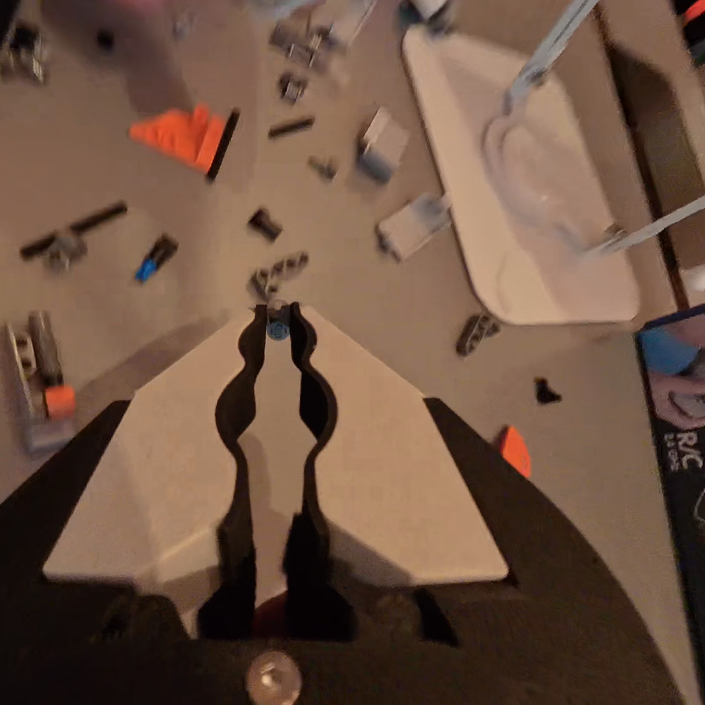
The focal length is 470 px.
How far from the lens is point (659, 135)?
0.508m

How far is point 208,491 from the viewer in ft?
0.236

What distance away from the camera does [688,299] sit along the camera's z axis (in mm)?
435

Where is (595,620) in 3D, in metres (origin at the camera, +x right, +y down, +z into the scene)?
(0.029, 0.034, 0.064)

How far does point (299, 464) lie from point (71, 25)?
0.227 metres

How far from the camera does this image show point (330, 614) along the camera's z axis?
185 mm

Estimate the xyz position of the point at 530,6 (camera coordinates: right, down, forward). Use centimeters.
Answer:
(15.1, -30.7, 45.3)

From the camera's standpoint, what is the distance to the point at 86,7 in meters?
0.209

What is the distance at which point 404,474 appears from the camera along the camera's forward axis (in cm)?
8.1

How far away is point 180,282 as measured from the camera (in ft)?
0.639

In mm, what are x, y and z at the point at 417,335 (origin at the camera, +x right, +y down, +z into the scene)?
(31, -9, 261)

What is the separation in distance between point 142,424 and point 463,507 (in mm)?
57

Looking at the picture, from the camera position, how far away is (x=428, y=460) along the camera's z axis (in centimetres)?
8.4

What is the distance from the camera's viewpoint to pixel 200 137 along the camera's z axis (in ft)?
0.712
